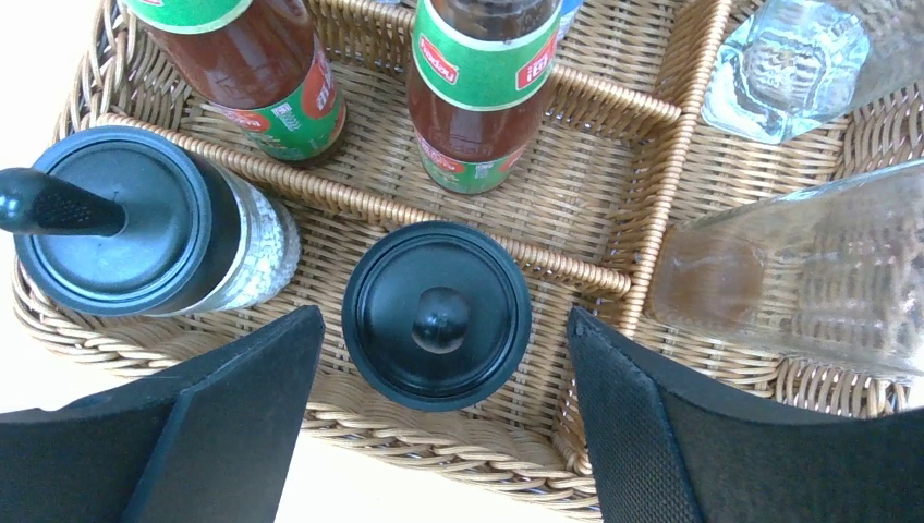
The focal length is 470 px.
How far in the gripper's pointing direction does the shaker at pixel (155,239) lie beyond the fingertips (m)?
0.018 m forward.
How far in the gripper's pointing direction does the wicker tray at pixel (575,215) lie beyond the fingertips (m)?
0.110 m forward.
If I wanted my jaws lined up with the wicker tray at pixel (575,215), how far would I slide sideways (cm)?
Roughly 7.3 cm right.
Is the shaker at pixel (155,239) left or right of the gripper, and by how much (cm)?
About 9.0 cm left.
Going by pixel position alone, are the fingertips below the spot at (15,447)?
No.
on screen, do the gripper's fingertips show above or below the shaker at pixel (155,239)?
In the frame, the gripper's fingertips are below the shaker at pixel (155,239).
